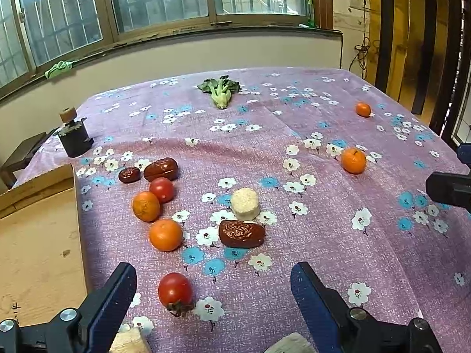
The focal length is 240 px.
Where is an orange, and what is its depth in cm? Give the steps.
Position in the image: (165, 233)
Endpoints: (149, 234), (182, 234)
Apparent span = 182 − 149 = 33 px
Real span ≈ 3.3 cm
Distance = focal length × real span ÷ apparent span = 240 × 3.3 ÷ 33 = 24.0 cm
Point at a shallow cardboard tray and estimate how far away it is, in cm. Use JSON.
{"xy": [22, 261], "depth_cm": 22.6}
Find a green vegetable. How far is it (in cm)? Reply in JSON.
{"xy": [221, 88], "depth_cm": 49.5}
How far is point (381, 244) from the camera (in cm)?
18.8
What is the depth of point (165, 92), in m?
0.590
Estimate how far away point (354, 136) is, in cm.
35.3
